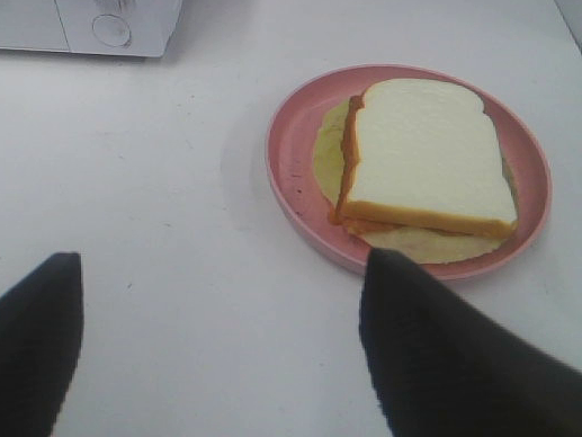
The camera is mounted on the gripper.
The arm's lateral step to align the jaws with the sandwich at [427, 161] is 5.9 in to the right.
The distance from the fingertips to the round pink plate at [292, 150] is 13.6 in.
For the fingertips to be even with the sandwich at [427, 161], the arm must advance 10.3 in.
